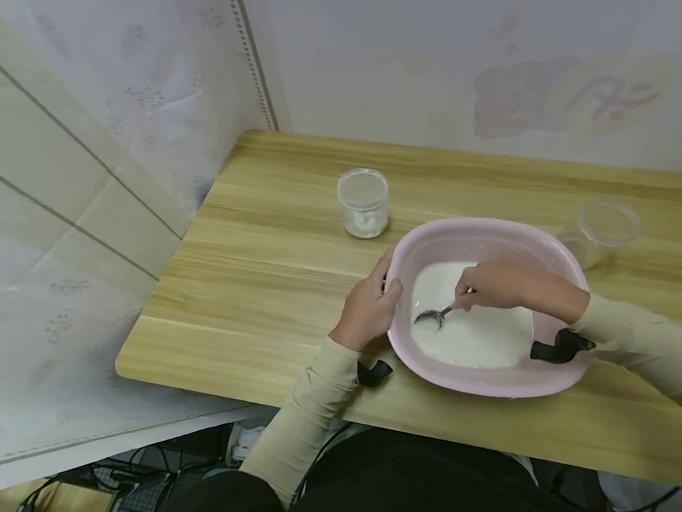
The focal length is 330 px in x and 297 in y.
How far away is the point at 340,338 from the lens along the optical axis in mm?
424

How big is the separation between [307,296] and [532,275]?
1.142 ft

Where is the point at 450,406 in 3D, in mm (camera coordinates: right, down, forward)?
(157, 239, 464)

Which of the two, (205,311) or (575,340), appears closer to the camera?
(575,340)

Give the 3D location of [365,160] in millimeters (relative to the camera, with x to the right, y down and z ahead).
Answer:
(53, -222, 692)

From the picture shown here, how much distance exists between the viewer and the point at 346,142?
722 mm

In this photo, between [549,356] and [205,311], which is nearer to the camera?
[549,356]

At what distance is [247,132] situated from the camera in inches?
31.13

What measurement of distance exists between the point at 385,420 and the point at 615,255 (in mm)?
511

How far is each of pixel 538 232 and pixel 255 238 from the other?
485mm

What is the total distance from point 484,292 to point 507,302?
0.03 metres

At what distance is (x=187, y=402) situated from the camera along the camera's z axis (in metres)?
0.63

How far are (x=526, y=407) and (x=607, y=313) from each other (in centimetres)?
21.3

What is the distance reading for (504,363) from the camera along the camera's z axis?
47.9 cm

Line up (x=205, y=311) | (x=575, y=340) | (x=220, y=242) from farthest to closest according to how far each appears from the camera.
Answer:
(x=220, y=242)
(x=205, y=311)
(x=575, y=340)

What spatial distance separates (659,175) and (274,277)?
752 mm

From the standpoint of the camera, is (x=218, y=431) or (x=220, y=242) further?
(x=218, y=431)

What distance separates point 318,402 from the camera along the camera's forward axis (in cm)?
40.1

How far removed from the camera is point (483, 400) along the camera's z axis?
46.0cm

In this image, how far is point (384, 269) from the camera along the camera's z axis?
18.61 inches

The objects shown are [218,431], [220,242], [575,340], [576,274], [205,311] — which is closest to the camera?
[575,340]

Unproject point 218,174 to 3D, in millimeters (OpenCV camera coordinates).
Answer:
(-257, -191, 727)

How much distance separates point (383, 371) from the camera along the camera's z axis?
1.525ft
